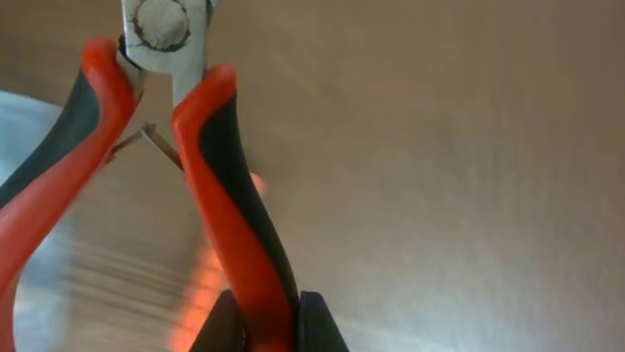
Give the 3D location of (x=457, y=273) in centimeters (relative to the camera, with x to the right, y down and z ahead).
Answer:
(8.1, 5.5, 26.4)

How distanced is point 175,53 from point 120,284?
22.8cm

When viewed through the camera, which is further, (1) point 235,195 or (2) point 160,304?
(2) point 160,304

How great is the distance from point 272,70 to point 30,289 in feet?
0.659

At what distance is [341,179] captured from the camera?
251 mm

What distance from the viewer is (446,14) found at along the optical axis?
235 millimetres

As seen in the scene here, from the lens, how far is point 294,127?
24.5cm

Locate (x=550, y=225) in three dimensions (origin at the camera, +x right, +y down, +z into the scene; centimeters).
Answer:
(13.0, 2.7, 26.0)

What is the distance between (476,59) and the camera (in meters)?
0.240

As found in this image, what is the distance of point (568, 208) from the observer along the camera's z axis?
25.8 cm

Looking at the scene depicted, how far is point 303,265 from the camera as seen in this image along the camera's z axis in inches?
10.26

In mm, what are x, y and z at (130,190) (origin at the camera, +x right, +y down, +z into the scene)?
(-106, 8, 250)

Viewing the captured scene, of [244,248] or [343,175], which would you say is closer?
[244,248]

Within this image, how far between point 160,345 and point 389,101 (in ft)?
0.656

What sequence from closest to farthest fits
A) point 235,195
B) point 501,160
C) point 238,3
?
point 235,195, point 238,3, point 501,160

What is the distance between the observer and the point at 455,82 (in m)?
0.243

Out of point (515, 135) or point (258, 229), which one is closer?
point (258, 229)

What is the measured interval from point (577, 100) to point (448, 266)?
11.3 cm

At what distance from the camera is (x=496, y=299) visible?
26.7 cm

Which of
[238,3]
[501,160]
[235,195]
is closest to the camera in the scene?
[235,195]

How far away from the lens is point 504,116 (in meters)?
0.247

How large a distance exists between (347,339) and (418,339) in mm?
41

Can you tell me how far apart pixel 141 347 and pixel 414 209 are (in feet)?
0.606
